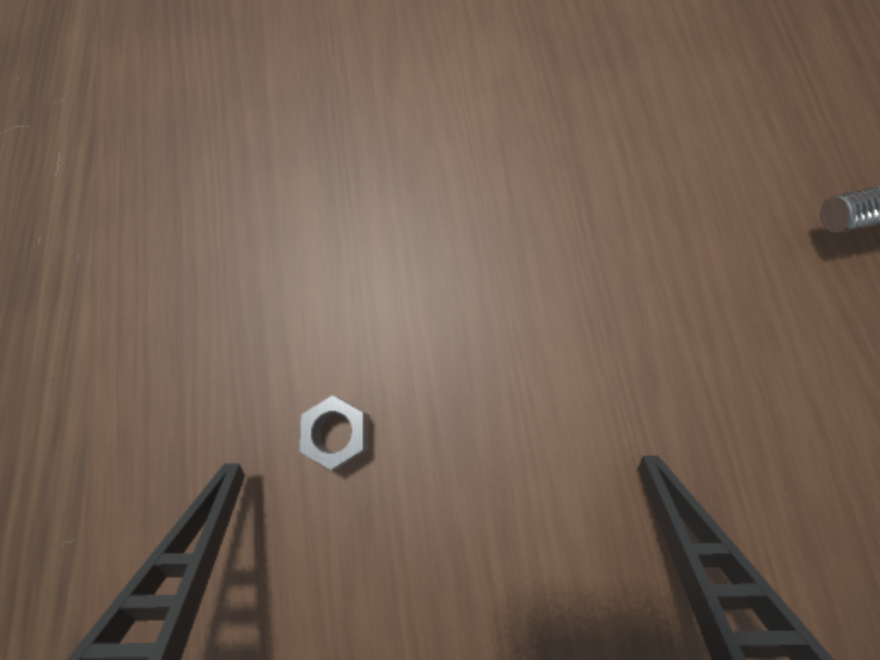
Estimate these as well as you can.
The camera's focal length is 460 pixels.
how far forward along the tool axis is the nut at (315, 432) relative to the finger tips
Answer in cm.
The approach-axis offset between the TCP and the nut at (315, 432) is 0.9cm.

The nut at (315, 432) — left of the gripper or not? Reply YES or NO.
YES

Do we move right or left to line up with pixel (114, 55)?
Relative to my fingers, pixel (114, 55) is on my left.

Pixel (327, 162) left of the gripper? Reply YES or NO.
YES

